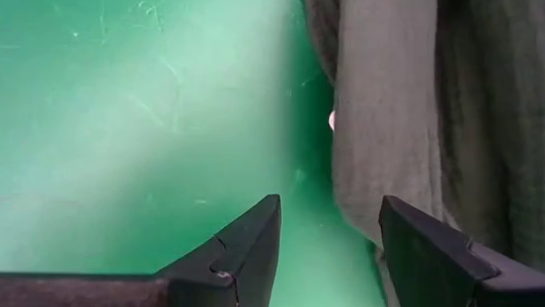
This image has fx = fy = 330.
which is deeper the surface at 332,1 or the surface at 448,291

The surface at 332,1.

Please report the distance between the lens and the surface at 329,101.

5.9 inches.

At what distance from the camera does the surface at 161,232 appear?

4.8 inches.

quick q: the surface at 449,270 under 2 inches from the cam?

No.

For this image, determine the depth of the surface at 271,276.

3.6 inches.

